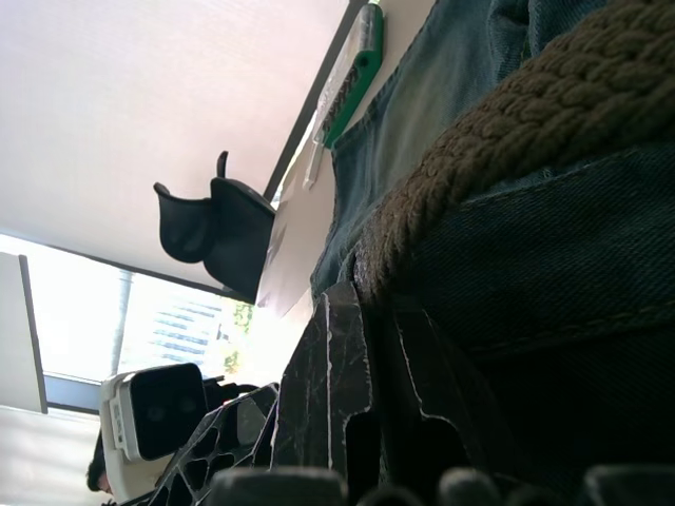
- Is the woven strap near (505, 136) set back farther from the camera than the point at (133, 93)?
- No
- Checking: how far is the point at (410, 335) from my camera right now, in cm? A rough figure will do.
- Maybe 7 cm.
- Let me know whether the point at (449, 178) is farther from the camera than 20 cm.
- No
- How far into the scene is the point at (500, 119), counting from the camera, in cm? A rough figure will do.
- Its depth is about 7 cm.
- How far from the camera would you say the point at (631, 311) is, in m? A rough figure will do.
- The camera is 0.08 m from the point at (631, 311).
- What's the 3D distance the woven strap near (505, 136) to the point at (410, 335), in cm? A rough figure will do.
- Around 4 cm, point to point.
